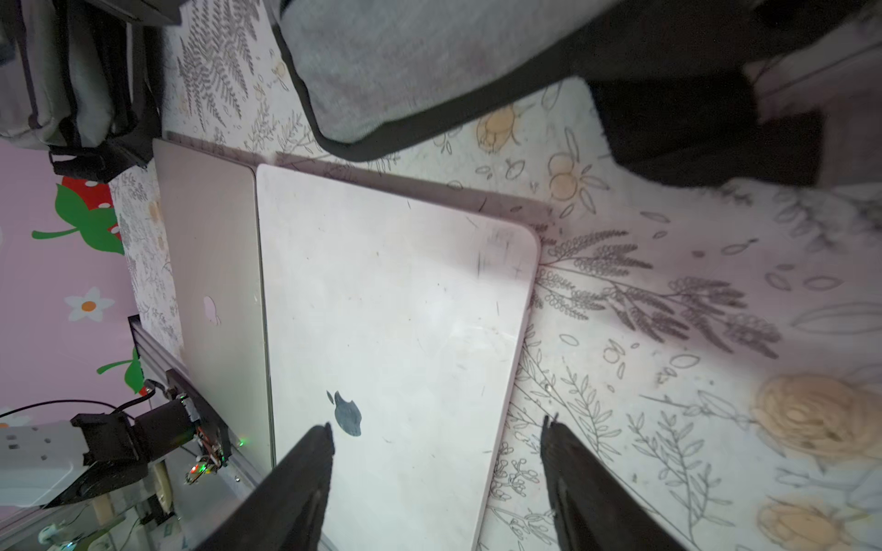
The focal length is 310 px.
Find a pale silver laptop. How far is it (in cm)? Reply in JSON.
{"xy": [206, 186], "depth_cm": 27.8}
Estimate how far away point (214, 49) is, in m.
0.252
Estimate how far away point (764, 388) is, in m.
0.103
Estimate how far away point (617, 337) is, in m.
0.125
